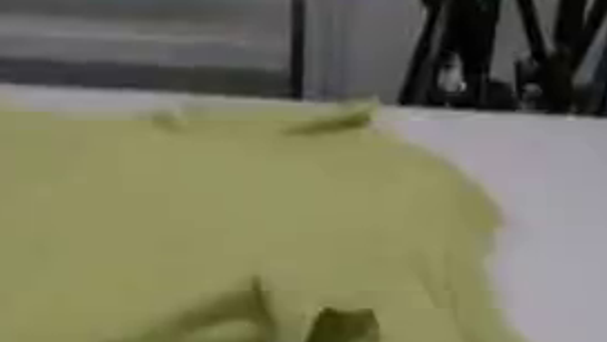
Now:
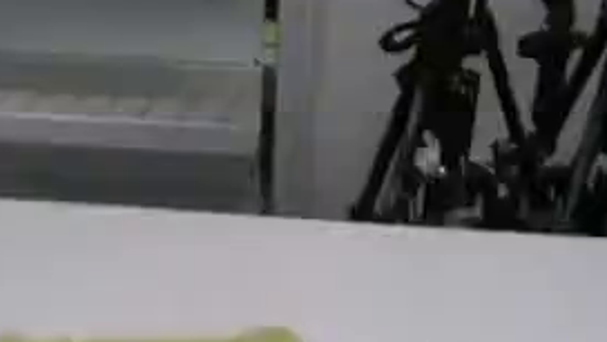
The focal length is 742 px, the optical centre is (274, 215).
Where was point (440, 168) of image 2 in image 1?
[462, 85]
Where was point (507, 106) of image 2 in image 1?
[530, 25]
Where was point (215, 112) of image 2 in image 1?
[248, 35]
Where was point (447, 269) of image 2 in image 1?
[444, 136]
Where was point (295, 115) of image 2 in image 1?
[328, 43]
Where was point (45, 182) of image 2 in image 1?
hidden
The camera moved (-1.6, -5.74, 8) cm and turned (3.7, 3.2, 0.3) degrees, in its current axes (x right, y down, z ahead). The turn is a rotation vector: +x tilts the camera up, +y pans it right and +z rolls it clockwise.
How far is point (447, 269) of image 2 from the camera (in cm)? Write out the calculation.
Match in image 1: (444, 136)
Lens distortion: small
With the camera's turn undone = (444, 136) rotated by (-3.7, -3.2, -0.3) degrees = (400, 184)
Parallax in y = 184 - 269 = -85 px
Pixels from centre = 184 - 215 = -31 px
Depth = (focal length · move down - pixels from centre · move ahead) / parallax = (742 · (-5.74) - (-31) · 8) / (-85) = (-4259.08 - (-248)) / (-85) = -4011.08 / (-85) = 47.2 cm
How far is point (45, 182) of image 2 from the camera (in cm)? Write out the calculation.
Match in image 1: hidden, so can't triangulate
Estimated depth ≈ 141.6 cm
